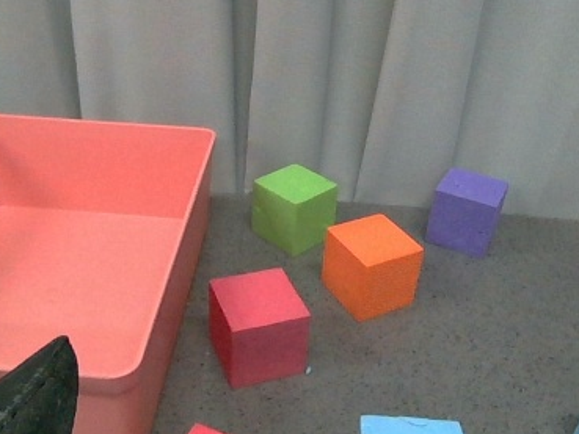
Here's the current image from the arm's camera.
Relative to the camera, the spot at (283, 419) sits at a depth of 438 millimeters.
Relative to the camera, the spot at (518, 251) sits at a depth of 649 millimeters.
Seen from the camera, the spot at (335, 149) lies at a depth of 704 millimeters.
